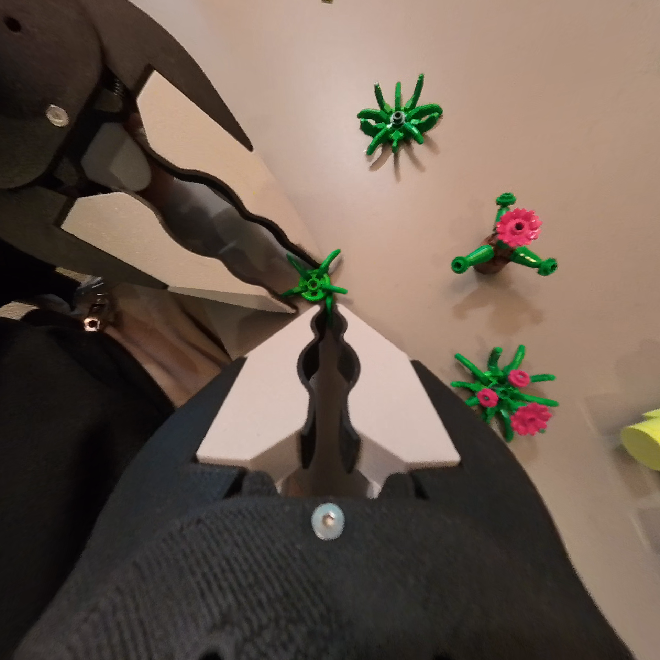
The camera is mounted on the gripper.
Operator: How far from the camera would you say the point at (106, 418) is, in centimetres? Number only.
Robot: 15.4
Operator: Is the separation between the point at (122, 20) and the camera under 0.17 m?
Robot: Yes.
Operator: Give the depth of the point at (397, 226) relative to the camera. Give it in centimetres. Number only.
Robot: 15.5
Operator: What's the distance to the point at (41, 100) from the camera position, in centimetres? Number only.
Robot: 9.1
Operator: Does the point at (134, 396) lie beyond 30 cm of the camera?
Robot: No.
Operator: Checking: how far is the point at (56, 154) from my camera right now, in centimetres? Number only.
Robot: 9.6
